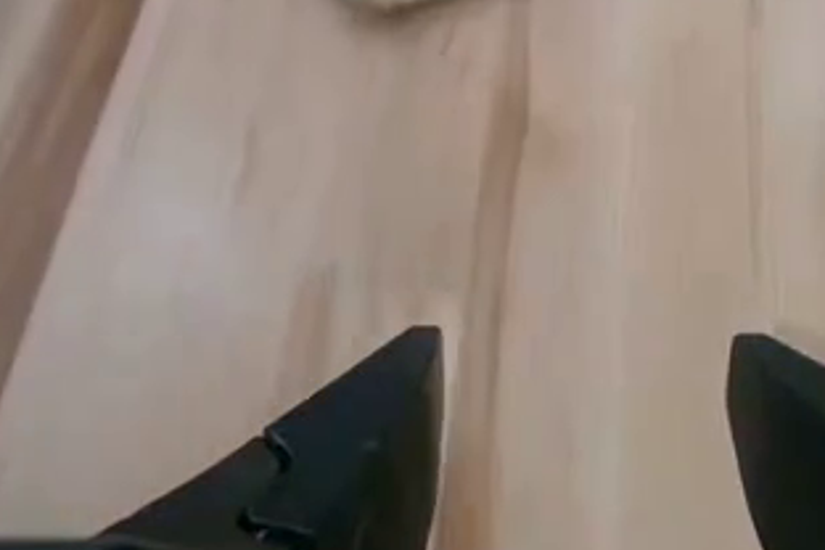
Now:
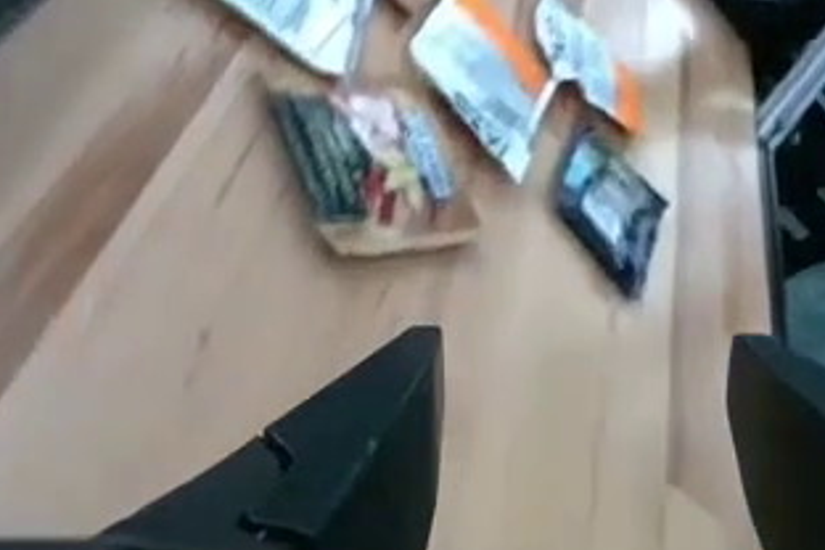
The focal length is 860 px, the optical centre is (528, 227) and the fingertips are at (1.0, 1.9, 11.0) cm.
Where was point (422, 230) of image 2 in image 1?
out of view
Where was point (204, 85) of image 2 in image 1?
out of view
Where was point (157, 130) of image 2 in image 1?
out of view
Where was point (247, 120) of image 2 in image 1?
out of view
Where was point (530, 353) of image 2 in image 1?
[650, 50]
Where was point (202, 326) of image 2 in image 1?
[245, 127]
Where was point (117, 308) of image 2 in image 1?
[149, 130]
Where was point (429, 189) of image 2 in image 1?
out of view
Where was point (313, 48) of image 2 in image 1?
out of view
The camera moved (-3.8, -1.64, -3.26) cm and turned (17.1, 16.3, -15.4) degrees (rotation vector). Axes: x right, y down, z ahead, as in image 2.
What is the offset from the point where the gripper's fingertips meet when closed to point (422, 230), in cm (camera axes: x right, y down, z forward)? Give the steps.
In image 1: out of view, so can't triangulate
Depth ≈ 28.0 cm
Right of the camera = (x - centre x) * depth / focal length = (422 - 528) * 28.0 / 860 = -3.5 cm
Down from the camera = (y - centre y) * depth / focal length = (230 - 227) * 28.0 / 860 = 0.1 cm
From the fingertips = (right, down, depth) - fingertips = (-3.5, 0.1, 28.0) - (1.0, 1.9, 11.0) = (-4.5, -1.8, 17.0) cm
Between the fingers? no
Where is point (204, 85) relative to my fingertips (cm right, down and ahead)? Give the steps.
In image 1: out of view, so can't triangulate
Depth ≈ 23.7 cm
Right of the camera = (x - centre x) * depth / focal length = (204 - 528) * 23.7 / 860 = -8.9 cm
Down from the camera = (y - centre y) * depth / focal length = (85 - 227) * 23.7 / 860 = -3.9 cm
From the fingertips = (right, down, depth) - fingertips = (-8.9, -3.9, 23.7) - (1.0, 1.9, 11.0) = (-9.9, -5.8, 12.7) cm
Between the fingers? no
